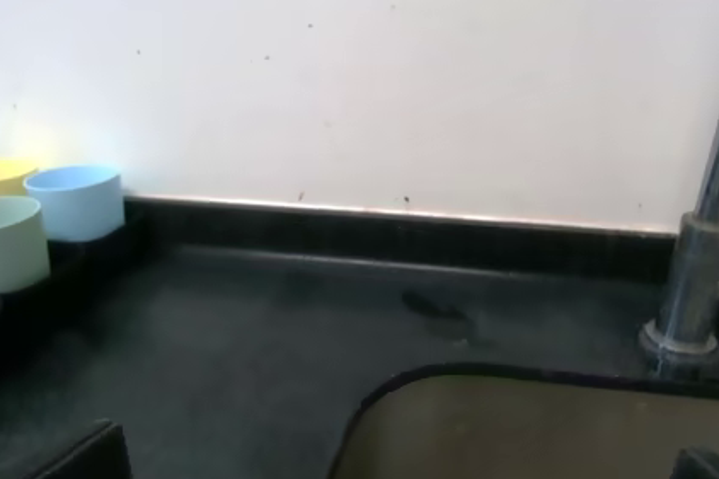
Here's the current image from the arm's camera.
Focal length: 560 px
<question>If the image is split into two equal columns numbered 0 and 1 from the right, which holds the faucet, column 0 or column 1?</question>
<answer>Column 0</answer>
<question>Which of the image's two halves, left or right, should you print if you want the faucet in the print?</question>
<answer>Right</answer>
